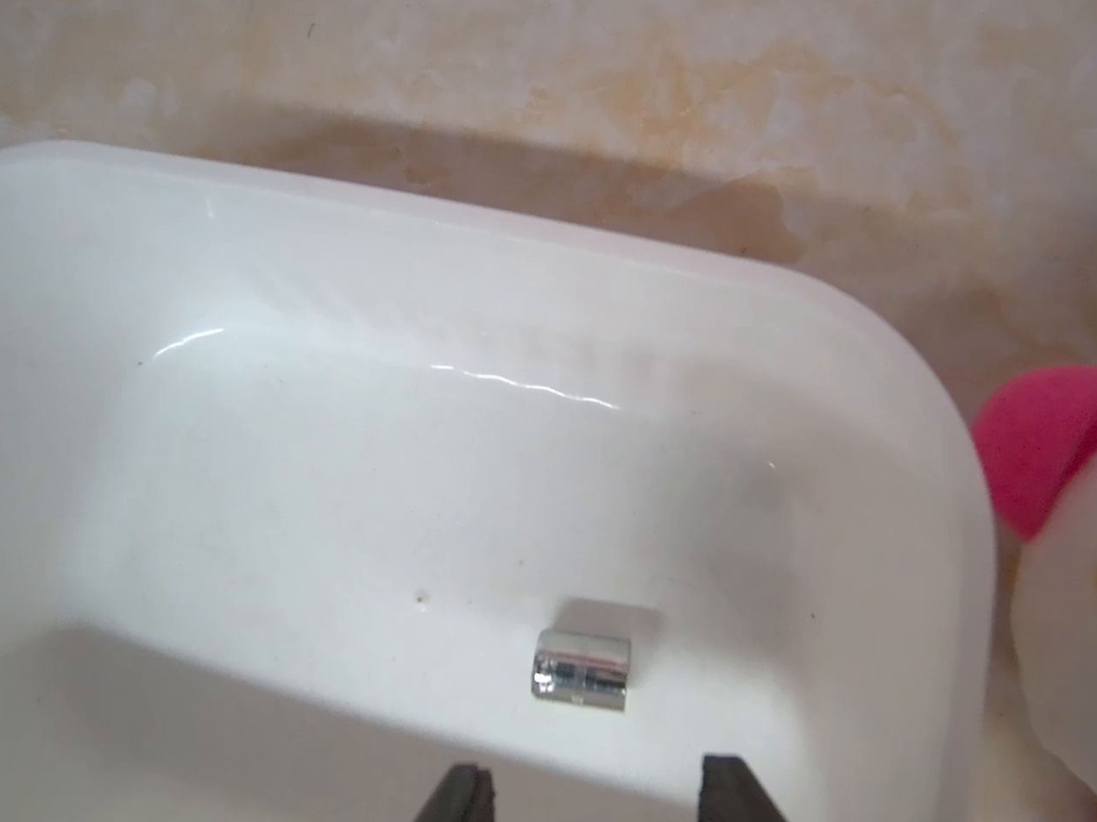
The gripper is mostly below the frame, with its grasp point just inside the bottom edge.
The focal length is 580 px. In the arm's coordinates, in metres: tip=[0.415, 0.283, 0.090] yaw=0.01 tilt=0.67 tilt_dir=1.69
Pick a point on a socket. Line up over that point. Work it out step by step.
Socket: at (583, 670)
Going straight down, the gripper lands at: (609, 726)
Offset right in the image ~ -0.006 m
Offset up in the image ~ 0.015 m
Image right, in the arm's axes = (cos(yaw), sin(yaw)) = (cos(0.01), sin(0.01)) = (1.000, 0.010)
Image up, in the arm's axes = (-sin(yaw), cos(yaw)) = (-0.010, 1.000)
Move = offset right * image right + offset up * image up = -0.006 * (1.000, 0.010) + 0.015 * (-0.010, 1.000) = (-0.006, 0.015) m
Target = tip + move = (0.415, 0.283) + (-0.006, 0.015) = (0.409, 0.298) m
Length of the move = sqrt((-0.006)**2 + 0.015**2) = 0.016 m
Lined up already (within 0.02 m)? 0.016 < 0.02, so yes
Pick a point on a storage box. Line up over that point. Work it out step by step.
Storage box: at (24, 326)
Going straight down, the gripper lands at: (609, 726)
Offset right in the image ~ -0.160 m
Offset up in the image ~ 0.101 m
Image right, in the arm's axes = (cos(yaw), sin(yaw)) = (cos(0.01), sin(0.01)) = (1.000, 0.010)
Image up, in the arm's axes = (-sin(yaw), cos(yaw)) = (-0.010, 1.000)
Move = offset right * image right + offset up * image up = -0.160 * (1.000, 0.010) + 0.101 * (-0.010, 1.000) = (-0.161, 0.099) m
Target = tip + move = (0.415, 0.283) + (-0.161, 0.099) = (0.254, 0.382) m
Length of the move = sqrt((-0.161)**2 + 0.099**2) = 0.189 m
Lined up already (within 0.02 m)? 0.189 >= 0.02, so no
